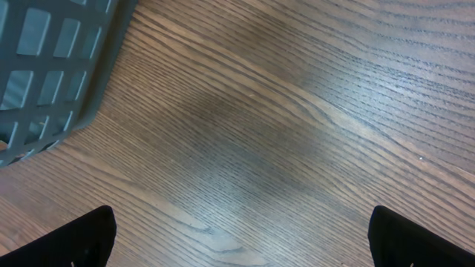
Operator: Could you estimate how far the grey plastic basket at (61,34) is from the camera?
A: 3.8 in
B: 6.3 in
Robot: B
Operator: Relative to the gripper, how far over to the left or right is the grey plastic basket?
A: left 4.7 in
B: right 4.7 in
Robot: A
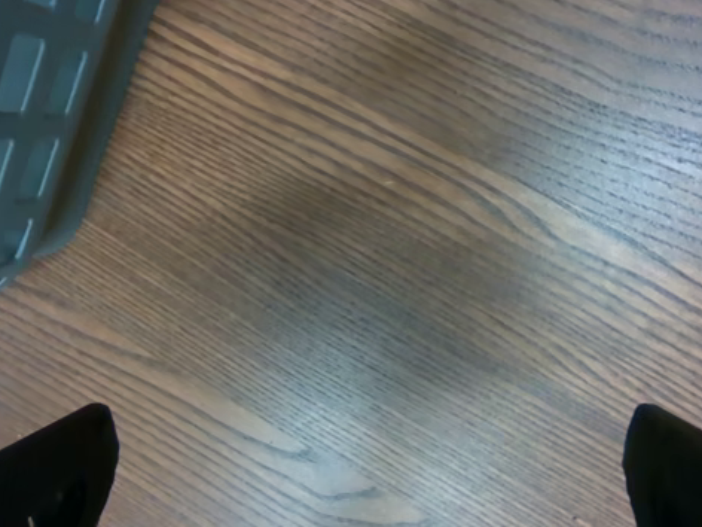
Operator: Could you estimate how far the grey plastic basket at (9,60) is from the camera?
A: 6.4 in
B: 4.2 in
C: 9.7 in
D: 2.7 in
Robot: A
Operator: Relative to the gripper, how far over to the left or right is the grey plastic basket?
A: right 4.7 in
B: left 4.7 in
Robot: B
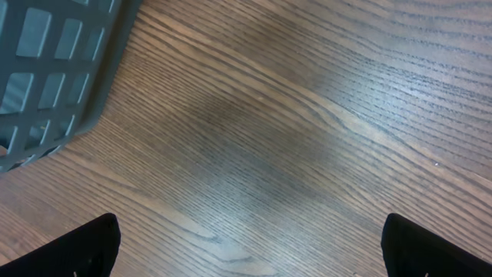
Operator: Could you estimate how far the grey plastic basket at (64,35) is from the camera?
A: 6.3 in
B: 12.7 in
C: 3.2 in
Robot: A
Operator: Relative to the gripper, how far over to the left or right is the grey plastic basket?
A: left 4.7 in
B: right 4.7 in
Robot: A
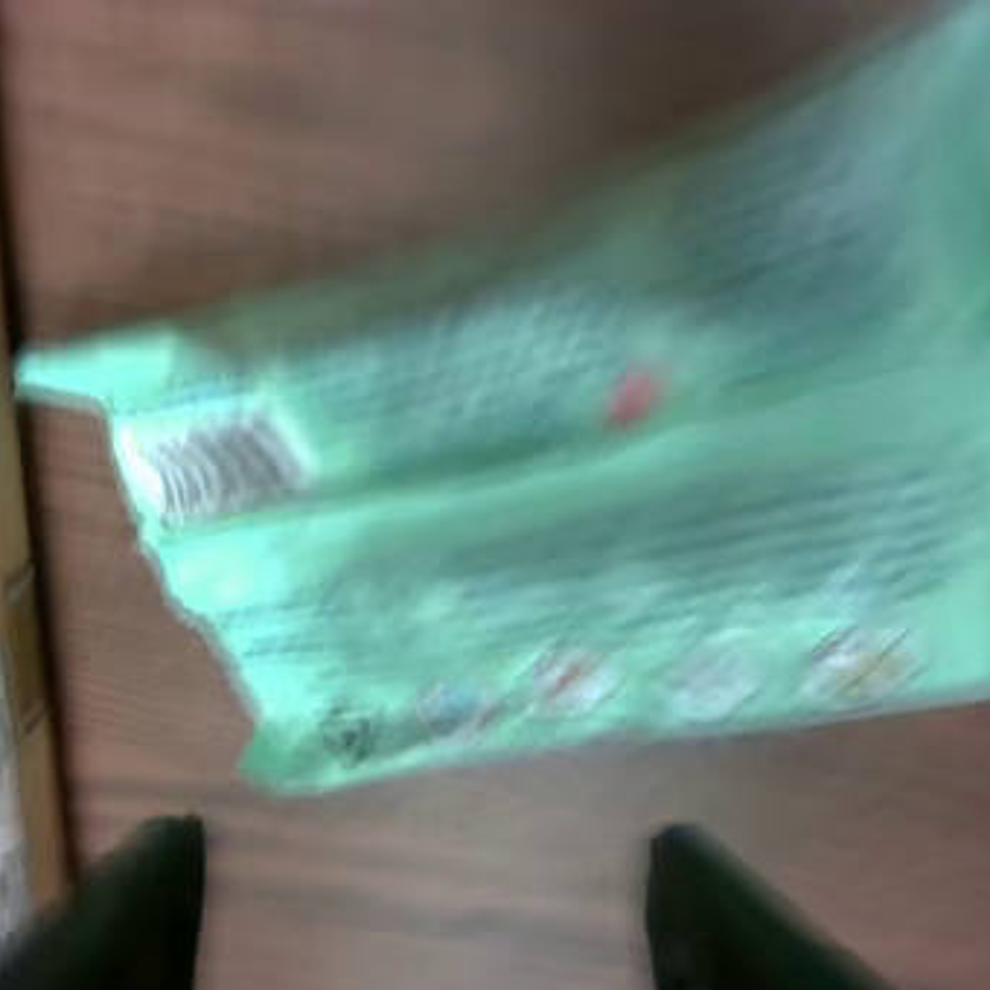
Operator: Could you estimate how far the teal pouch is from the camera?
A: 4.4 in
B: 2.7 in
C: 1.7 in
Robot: A
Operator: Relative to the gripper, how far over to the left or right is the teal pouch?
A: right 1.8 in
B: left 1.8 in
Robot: A
